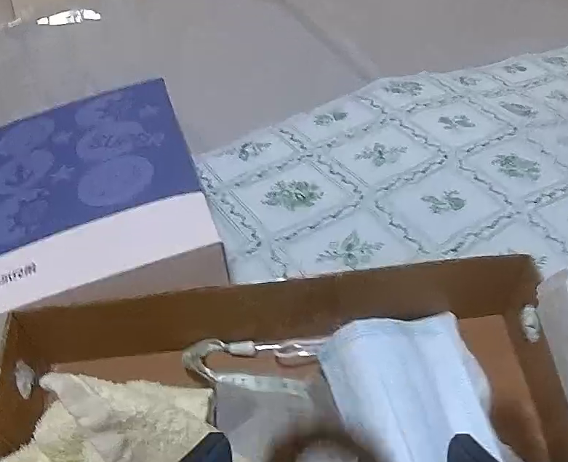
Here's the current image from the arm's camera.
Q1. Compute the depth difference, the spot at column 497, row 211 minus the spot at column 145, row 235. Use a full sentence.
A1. The range offset of the spot at column 497, row 211 beyond the spot at column 145, row 235 is 2.8 inches.

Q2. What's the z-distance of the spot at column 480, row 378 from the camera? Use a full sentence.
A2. Measured from the camera, the spot at column 480, row 378 is 12.0 inches away.

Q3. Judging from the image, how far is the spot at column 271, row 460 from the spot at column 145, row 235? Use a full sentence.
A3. distance from the spot at column 271, row 460 to the spot at column 145, row 235 is roughly 6.9 inches

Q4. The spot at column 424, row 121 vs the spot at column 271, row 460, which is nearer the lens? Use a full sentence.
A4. Of the spot at column 424, row 121 and the spot at column 271, row 460, the lower depth value goes to the spot at column 271, row 460.

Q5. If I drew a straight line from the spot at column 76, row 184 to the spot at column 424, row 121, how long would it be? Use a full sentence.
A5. The distance of the spot at column 76, row 184 from the spot at column 424, row 121 is about 13.2 inches.

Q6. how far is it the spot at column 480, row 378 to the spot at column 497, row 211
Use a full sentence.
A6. distance from the spot at column 480, row 378 to the spot at column 497, row 211 is roughly 6.9 inches

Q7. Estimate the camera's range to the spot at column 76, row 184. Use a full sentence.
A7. The spot at column 76, row 184 sits 16.1 inches from the camera.

